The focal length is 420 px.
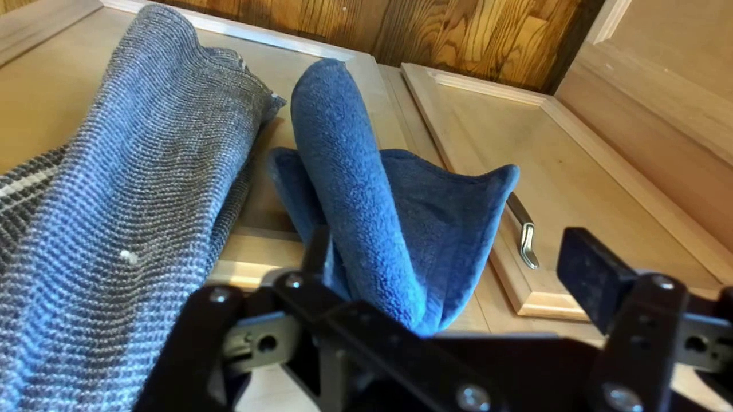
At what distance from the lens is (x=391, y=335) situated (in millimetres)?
87

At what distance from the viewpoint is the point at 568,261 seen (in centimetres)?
15.4

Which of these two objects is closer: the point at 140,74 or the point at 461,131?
the point at 140,74

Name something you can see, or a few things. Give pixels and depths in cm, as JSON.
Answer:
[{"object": "towel", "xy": [148, 189], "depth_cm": 23.6}, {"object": "cloth", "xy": [358, 194], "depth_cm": 23.6}]

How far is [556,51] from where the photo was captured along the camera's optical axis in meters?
0.828

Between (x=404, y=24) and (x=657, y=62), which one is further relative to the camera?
(x=404, y=24)

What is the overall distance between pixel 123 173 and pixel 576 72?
0.765 meters

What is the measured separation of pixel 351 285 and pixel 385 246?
1.16 inches

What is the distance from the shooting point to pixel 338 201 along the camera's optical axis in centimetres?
23.7

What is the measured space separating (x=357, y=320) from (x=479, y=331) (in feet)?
0.721

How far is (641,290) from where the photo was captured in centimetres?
11.2

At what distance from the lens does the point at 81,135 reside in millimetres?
221

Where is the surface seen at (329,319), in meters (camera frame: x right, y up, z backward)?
(-0.009, -0.025, -0.092)

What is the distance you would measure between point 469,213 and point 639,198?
364mm

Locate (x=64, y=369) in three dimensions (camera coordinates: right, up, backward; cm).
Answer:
(-11.7, -6.3, -16.2)

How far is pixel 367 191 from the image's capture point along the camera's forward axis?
23.8cm

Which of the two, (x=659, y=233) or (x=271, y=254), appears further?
(x=659, y=233)

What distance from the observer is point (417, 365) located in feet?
0.250
